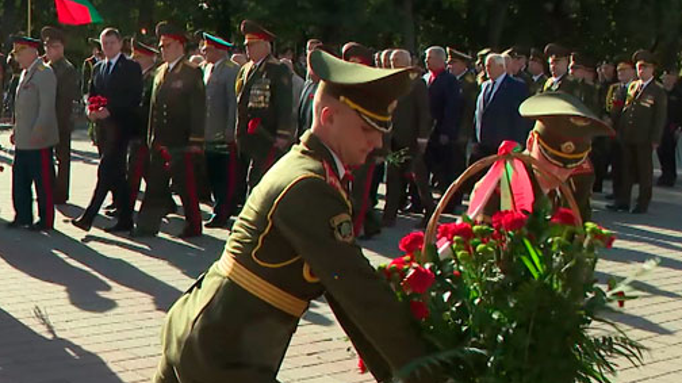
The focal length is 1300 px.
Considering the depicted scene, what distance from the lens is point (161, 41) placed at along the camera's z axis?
40.9 ft

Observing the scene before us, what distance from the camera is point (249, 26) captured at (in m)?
12.4

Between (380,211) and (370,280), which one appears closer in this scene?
(370,280)

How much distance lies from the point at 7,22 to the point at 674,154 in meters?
27.1

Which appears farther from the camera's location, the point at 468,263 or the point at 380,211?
the point at 380,211

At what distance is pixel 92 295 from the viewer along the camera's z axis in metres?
9.29

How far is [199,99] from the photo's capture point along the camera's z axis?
40.0 ft

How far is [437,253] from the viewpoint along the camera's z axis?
399 cm

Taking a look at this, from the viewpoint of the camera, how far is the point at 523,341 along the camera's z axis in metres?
3.70

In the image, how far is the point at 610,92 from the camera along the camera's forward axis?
1908 cm

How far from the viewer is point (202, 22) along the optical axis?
3791 cm

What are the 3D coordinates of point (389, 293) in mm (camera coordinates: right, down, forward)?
(134, 285, 3667)

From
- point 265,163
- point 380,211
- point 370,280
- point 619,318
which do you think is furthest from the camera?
point 380,211

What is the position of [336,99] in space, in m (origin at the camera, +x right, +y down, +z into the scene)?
(-0.01, -0.27, 3.86)

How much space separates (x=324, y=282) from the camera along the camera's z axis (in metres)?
3.68

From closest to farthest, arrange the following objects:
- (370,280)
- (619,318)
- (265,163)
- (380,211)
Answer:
(370,280), (619,318), (265,163), (380,211)

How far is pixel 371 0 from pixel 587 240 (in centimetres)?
2952

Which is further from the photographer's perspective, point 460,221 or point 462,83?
point 462,83

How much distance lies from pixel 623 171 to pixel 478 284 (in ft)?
41.5

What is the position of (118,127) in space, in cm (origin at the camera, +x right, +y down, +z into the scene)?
(-222, -64, 1285)

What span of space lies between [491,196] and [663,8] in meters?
32.5

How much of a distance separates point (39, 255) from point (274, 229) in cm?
764

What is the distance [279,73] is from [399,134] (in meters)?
2.14
